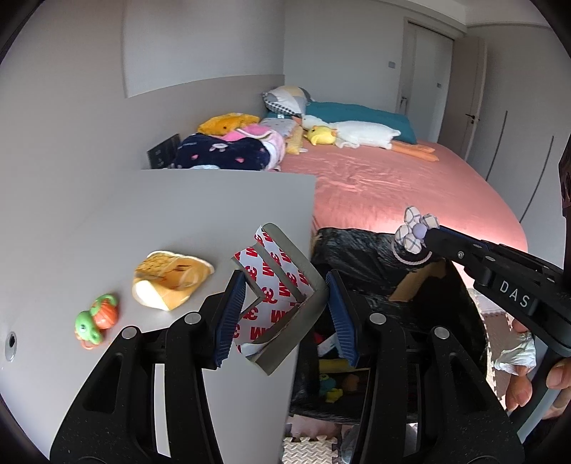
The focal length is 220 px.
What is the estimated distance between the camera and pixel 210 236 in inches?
12.49

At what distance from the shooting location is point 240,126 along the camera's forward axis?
0.79 metres

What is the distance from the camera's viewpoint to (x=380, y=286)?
528 millimetres

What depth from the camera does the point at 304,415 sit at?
0.20 m

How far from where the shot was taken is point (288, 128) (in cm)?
144.6

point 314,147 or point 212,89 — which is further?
point 314,147

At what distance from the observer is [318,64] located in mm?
2225

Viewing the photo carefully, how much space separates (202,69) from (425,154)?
1563 mm

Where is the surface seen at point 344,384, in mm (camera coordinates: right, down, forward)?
(121, 331, 370)

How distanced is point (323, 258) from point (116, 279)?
394 millimetres

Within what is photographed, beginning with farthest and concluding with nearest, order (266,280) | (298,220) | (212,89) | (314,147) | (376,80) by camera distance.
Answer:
(376,80) → (314,147) → (212,89) → (298,220) → (266,280)

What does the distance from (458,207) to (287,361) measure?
121.1 centimetres

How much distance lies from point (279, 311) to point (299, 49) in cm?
304.2

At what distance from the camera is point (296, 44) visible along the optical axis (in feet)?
6.75

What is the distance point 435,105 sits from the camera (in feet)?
9.99

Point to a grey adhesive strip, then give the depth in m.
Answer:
[278, 293], 0.117 m

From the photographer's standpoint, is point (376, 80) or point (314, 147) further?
point (376, 80)

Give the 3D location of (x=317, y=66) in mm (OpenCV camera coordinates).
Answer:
(389, -2053, 2243)
